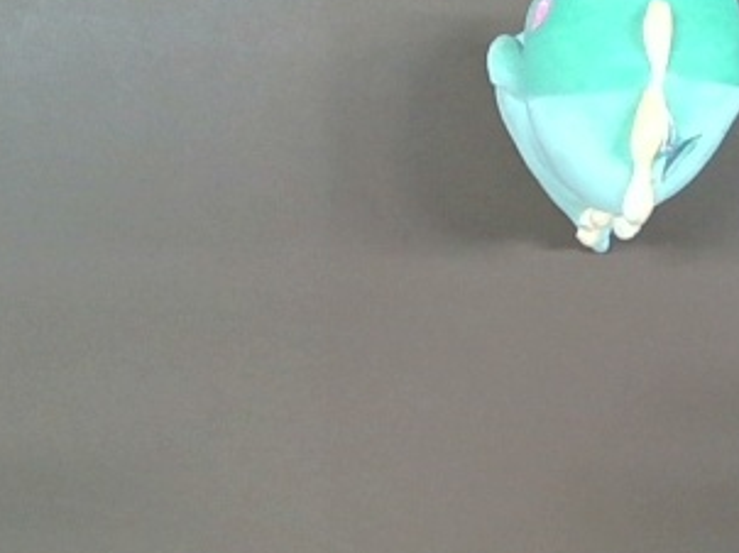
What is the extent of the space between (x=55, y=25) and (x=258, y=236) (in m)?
0.174

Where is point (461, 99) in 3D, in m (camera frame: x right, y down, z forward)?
(0.056, -0.108, 0.573)

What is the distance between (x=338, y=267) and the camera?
597 mm

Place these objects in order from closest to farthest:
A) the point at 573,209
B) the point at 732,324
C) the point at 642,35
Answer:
the point at 642,35
the point at 573,209
the point at 732,324

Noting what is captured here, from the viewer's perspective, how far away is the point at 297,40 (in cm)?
58.0

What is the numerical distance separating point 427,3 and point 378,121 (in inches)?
2.99

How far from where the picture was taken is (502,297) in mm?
587

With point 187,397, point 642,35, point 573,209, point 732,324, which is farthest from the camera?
point 187,397

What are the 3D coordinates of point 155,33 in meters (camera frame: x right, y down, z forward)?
(-0.127, -0.147, 0.590)

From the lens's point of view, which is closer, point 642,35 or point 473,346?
point 642,35

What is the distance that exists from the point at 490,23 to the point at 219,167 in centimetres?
18.7

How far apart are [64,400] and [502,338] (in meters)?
0.282

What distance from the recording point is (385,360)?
603 mm

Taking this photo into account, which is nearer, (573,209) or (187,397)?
(573,209)

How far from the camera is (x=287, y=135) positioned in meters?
0.589

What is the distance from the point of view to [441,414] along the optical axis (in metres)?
0.603

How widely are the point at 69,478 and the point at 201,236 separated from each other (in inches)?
7.19

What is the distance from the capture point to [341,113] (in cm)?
58.3

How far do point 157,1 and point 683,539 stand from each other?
1.545 feet

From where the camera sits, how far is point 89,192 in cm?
61.0

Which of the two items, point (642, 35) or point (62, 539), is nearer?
point (642, 35)

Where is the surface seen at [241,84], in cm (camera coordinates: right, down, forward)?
(-7.6, -11.6, 58.8)

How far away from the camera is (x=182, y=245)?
607mm
